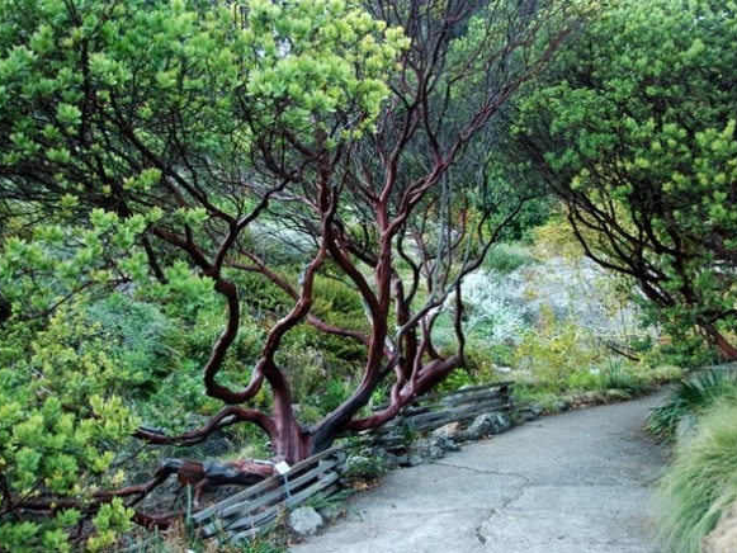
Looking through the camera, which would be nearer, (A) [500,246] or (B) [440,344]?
(B) [440,344]

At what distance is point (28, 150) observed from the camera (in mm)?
3249

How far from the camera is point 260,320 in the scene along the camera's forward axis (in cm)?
1013

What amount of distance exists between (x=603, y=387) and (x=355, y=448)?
437cm

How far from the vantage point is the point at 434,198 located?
8114 mm

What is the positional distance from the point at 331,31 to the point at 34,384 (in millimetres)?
2424

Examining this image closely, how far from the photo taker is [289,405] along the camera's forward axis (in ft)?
17.8

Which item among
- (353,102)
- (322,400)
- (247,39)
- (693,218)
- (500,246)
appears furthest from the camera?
(500,246)

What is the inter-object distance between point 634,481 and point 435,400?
2.63 meters

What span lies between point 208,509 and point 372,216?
417 centimetres

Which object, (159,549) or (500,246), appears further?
(500,246)

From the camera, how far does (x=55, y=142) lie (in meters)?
3.57

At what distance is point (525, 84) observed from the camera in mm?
7270

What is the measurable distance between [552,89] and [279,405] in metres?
3.78

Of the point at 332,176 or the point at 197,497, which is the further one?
the point at 332,176

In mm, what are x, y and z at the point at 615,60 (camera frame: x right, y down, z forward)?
(2206, -1929, 6275)

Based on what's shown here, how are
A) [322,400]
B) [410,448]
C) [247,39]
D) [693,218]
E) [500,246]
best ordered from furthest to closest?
[500,246] → [322,400] → [410,448] → [693,218] → [247,39]

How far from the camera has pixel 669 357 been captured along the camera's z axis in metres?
6.13

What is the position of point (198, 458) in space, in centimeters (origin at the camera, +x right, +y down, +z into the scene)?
(-159, 170, 660)

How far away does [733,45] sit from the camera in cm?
552

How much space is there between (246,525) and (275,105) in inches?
100

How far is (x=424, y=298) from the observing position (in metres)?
12.9

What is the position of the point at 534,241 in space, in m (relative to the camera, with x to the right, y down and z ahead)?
(3.60, -0.76, 15.24)
